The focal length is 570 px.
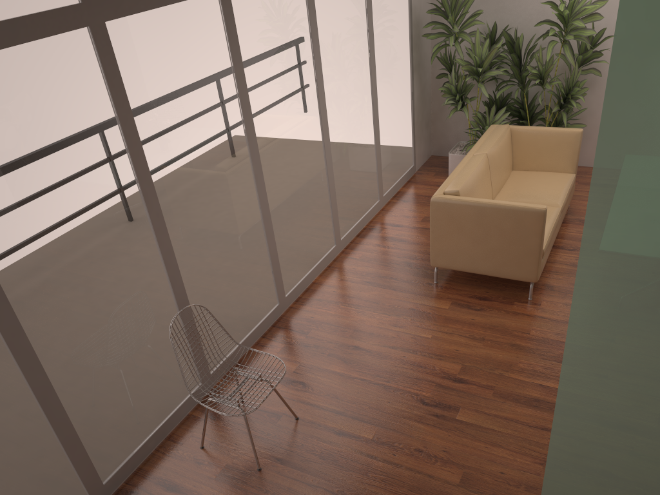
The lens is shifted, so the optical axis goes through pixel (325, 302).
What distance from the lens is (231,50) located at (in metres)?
3.57

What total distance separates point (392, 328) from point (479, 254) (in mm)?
917

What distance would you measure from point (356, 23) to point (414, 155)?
208 centimetres

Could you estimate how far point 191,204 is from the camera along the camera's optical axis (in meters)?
3.53

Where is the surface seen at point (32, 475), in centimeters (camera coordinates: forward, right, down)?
(287, -148, 87)

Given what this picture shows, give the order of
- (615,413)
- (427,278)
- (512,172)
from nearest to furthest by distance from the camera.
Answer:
(615,413), (427,278), (512,172)

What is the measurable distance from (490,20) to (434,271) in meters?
3.11

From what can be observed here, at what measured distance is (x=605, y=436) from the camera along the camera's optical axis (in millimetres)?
2337

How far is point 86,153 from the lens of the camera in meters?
2.80

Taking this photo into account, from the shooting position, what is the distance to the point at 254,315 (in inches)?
172

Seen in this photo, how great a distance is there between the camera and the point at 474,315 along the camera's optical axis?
444 centimetres

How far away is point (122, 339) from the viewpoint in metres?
3.23

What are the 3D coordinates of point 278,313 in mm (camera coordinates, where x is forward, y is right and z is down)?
(4667, -392, 89)

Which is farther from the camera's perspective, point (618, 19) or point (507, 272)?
point (507, 272)

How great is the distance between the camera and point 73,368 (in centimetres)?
297

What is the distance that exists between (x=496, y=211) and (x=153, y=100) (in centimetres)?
252

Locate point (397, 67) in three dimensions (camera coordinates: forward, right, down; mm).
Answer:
(5864, 739, -2420)

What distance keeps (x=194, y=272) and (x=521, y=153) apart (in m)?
3.61

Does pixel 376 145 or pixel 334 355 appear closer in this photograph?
pixel 334 355

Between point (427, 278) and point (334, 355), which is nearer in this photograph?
point (334, 355)

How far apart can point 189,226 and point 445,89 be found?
368cm

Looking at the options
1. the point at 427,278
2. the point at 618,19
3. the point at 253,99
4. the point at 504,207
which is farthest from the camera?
the point at 427,278

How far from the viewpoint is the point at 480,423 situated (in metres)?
3.53
